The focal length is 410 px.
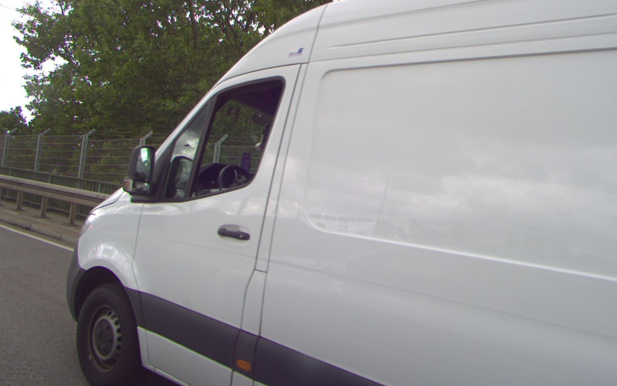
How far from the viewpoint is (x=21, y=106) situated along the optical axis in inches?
810

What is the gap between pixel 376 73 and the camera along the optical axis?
6.36ft

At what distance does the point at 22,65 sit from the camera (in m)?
18.4

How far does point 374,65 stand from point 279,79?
1.93 ft

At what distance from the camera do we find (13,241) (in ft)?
25.5

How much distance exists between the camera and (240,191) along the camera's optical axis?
2357 mm

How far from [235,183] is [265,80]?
1.94ft

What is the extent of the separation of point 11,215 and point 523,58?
38.6ft

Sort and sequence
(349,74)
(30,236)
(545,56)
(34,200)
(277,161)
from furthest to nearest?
(34,200), (30,236), (277,161), (349,74), (545,56)

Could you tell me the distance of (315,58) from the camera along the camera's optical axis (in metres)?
2.17

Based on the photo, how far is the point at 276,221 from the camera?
2092 mm

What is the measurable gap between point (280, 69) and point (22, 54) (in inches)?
904

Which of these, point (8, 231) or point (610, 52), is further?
point (8, 231)

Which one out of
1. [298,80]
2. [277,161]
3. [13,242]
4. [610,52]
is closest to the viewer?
[610,52]

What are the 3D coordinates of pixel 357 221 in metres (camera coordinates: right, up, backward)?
(0.21, -0.12, -1.72)

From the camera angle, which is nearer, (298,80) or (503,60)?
(503,60)

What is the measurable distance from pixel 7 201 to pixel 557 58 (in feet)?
50.6

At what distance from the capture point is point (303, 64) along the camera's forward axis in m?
2.22

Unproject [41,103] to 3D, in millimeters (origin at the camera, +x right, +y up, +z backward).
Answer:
(-10691, 3474, -17404)

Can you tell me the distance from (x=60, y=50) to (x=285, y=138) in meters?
22.0

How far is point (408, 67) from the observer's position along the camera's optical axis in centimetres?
186

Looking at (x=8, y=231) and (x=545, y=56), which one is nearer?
(x=545, y=56)

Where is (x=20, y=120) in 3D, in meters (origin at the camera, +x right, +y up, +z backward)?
(-13.48, 3.29, -20.40)
